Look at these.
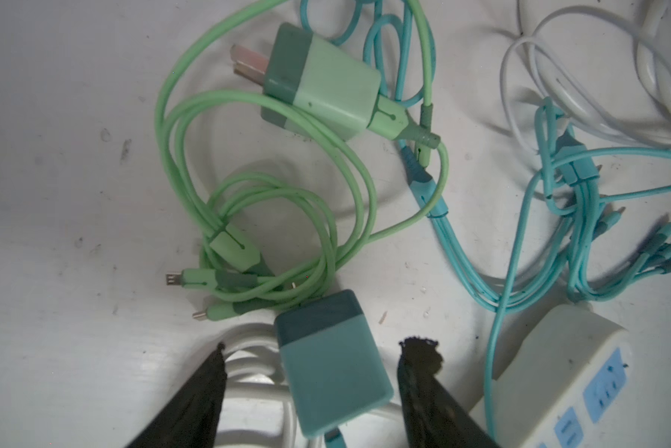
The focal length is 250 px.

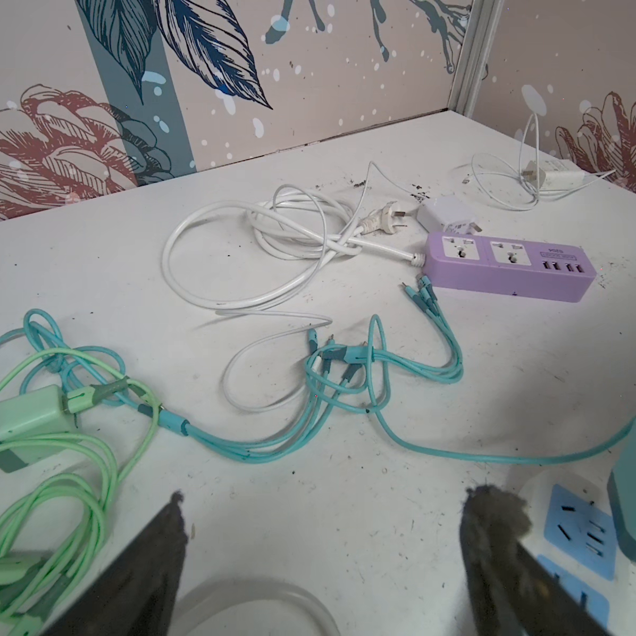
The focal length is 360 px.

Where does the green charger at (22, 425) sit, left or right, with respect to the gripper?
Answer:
left
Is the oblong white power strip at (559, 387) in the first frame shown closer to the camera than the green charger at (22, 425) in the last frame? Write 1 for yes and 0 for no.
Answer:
1
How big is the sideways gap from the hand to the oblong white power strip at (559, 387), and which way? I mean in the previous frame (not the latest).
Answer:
right: 5.4 in
